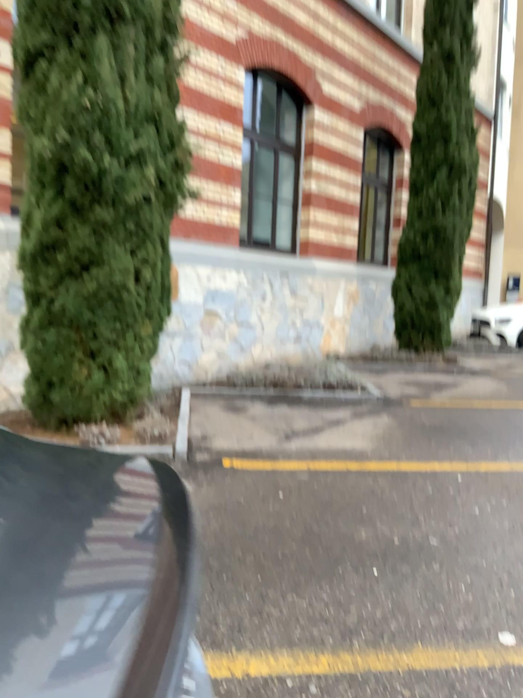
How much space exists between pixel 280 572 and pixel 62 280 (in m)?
2.76

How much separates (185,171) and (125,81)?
85cm

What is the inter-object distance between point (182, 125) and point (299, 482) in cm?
292

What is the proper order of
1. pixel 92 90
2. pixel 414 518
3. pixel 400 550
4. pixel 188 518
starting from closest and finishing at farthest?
1. pixel 188 518
2. pixel 400 550
3. pixel 414 518
4. pixel 92 90

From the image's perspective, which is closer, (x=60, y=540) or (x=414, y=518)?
(x=60, y=540)

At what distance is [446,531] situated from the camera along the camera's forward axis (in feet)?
10.5

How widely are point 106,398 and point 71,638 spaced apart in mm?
4027

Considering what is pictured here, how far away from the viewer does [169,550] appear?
822 mm

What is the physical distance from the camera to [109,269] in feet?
14.2

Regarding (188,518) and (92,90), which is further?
(92,90)

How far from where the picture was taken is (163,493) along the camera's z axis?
1.01m

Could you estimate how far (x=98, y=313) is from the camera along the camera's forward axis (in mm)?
4395

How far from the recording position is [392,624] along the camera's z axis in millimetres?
2361

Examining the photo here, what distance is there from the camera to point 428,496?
3.73 m

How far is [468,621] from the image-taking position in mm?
2398

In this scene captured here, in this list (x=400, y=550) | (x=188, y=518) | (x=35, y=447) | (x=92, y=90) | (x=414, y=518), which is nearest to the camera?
(x=188, y=518)

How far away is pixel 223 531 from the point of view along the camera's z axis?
3129 millimetres

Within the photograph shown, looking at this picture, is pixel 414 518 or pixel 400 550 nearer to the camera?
pixel 400 550

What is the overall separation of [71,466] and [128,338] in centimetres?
356

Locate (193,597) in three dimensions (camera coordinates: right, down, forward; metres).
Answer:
(-0.09, 0.34, 0.78)

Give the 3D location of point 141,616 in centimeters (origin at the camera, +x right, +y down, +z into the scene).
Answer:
(-13, 31, 65)

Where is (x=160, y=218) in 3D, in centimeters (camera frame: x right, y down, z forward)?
(-79, -97, 462)

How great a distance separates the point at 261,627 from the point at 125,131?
3398mm
